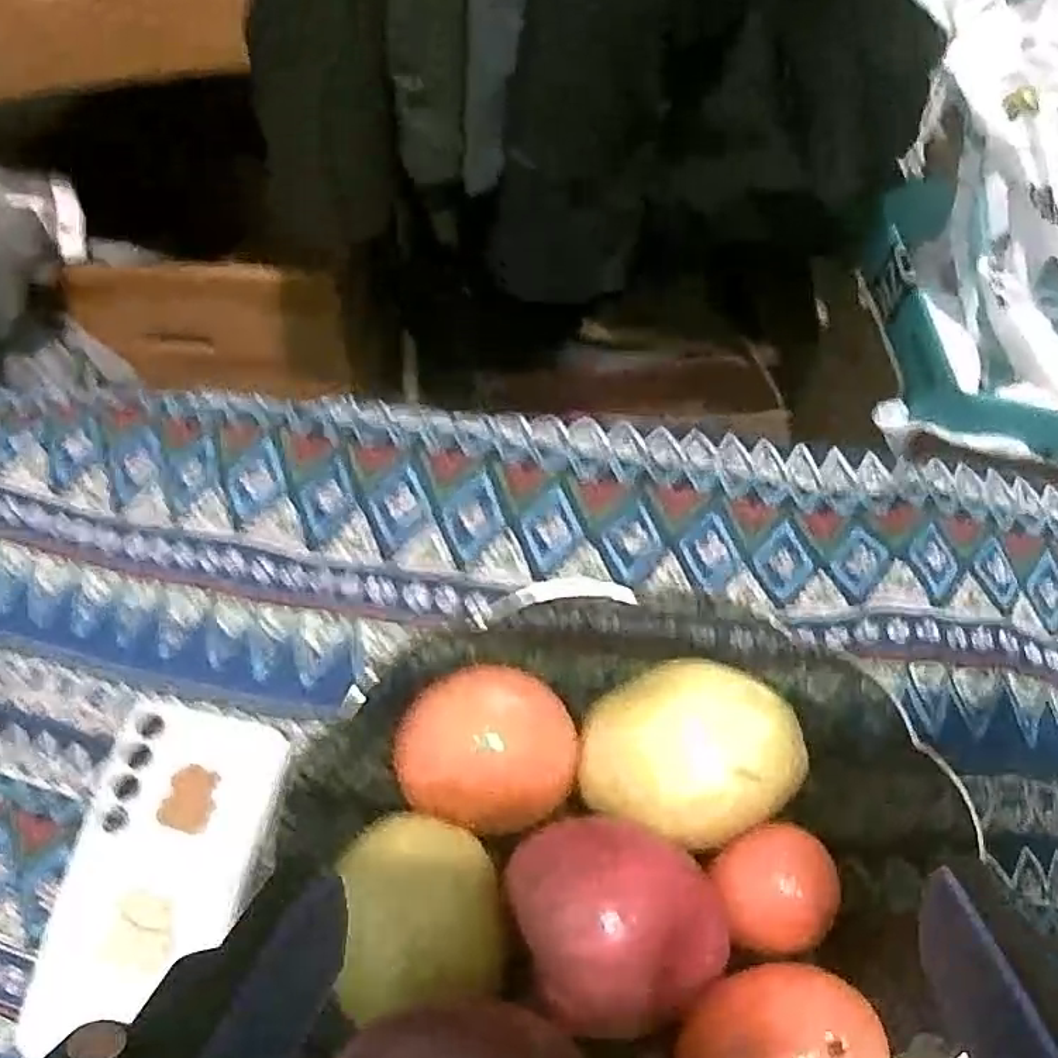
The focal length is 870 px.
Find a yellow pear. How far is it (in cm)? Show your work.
Location: (692, 754)
Edges: (589, 710), (796, 793)
Span in the image = sqrt((796 - 589)^2 + (793 - 710)^2) = 223 px
True span: about 7.6 cm
Depth = focal length * true span / span in the image = 870 * 7.6 / 223 = 29.7 cm
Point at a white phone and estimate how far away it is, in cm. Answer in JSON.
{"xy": [162, 879], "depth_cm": 27.9}
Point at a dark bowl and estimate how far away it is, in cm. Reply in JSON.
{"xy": [896, 768], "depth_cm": 29.7}
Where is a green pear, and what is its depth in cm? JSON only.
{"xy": [416, 923], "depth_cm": 24.1}
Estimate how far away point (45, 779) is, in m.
0.298
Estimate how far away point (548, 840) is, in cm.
26.0
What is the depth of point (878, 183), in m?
0.552
